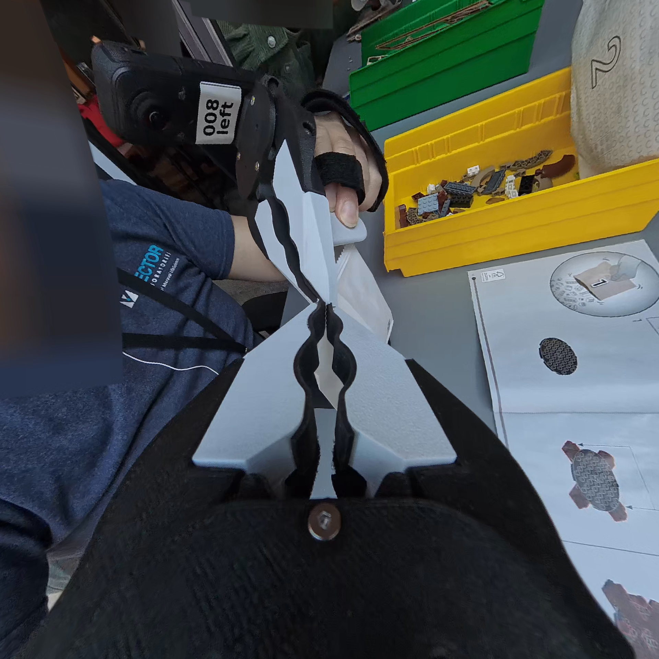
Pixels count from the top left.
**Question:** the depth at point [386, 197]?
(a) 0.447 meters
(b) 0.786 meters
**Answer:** a

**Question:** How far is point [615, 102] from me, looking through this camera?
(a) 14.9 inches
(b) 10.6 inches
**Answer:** b

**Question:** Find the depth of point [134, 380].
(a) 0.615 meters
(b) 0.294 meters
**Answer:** b

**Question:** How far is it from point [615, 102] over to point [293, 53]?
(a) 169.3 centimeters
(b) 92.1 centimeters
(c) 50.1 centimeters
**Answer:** b

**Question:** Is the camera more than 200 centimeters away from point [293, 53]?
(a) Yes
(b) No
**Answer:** b

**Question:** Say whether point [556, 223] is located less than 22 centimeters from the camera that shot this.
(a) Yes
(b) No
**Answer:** b

